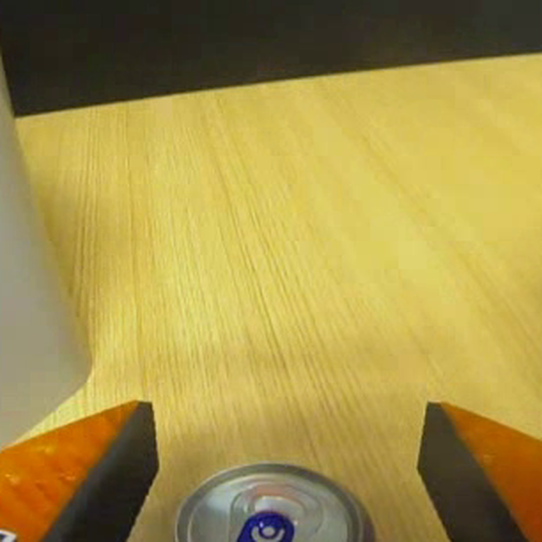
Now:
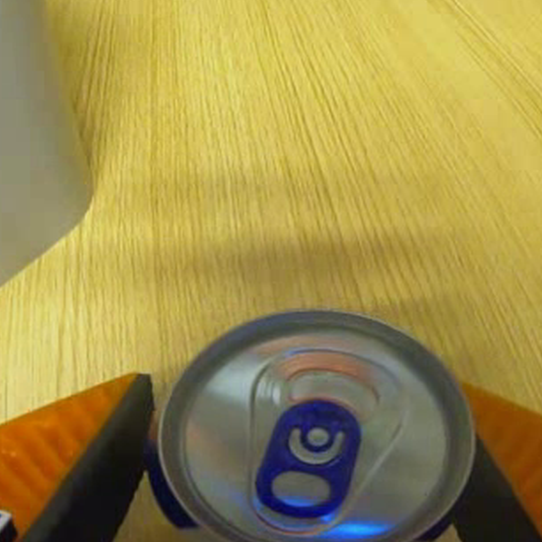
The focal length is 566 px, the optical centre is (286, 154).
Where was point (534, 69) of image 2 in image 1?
[466, 222]
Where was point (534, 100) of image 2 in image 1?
[464, 252]
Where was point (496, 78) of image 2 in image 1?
[431, 236]
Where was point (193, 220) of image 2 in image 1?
[175, 386]
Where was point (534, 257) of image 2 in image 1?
[459, 397]
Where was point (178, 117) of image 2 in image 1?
[156, 296]
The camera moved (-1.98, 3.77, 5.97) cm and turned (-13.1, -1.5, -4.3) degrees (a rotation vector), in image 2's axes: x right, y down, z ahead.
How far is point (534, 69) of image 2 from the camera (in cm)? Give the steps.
Match in image 1: (466, 222)
Lens distortion: too large to triangulate
Depth by eye: about 34.1 cm
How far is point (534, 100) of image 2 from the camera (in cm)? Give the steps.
Match in image 1: (464, 252)
Lens distortion: too large to triangulate
Depth by eye: about 31.7 cm
